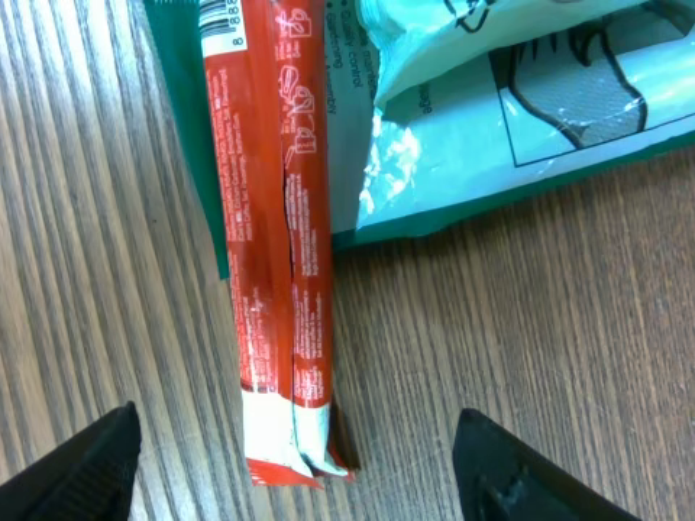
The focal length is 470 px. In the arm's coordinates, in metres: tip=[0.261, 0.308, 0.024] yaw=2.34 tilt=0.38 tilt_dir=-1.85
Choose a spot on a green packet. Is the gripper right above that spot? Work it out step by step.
Green packet: pixel (588, 99)
Where the gripper would land: (312, 392)
Error right in the picture ~ 0.056 m
Error up in the picture ~ 0.067 m
Picture right, in the arm's axes = (cos(yaw), sin(yaw)) = (cos(2.34), sin(2.34)) = (-0.696, 0.718)
Picture up, in the arm's axes = (-sin(yaw), cos(yaw)) = (-0.718, -0.696)
Move = error right * picture right + error up * picture up = 0.056 * (-0.696, 0.718) + 0.067 * (-0.718, -0.696) = (-0.087, -0.006) m
New position = tip + move = (0.261, 0.308) + (-0.087, -0.006) = (0.174, 0.302) m
Length of the move = sqrt((-0.087)**2 + (-0.006)**2) = 0.087 m
Lined up (within 0.02 m)? 0.087 >= 0.02, so no
